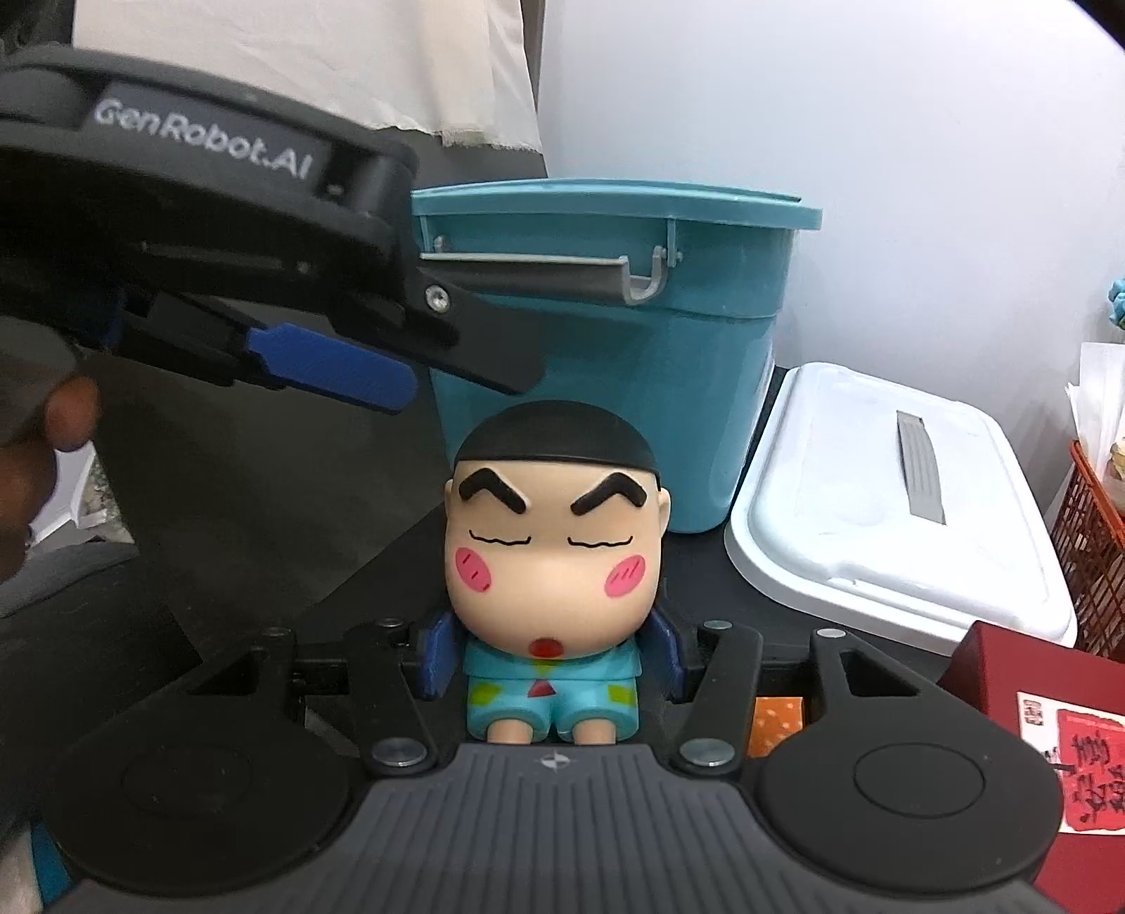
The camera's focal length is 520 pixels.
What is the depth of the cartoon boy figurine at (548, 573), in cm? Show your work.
Real size ≈ 4.6 cm
Edge pixels: (445, 573), (660, 573)
Size in pixels = 660 - 445 = 215 px
Depth = focal length × real size / size in pixels = 520 × 4.6 / 215 = 11.1 cm
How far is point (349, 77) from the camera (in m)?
0.21
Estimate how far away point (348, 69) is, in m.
0.21
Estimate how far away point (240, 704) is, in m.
0.06
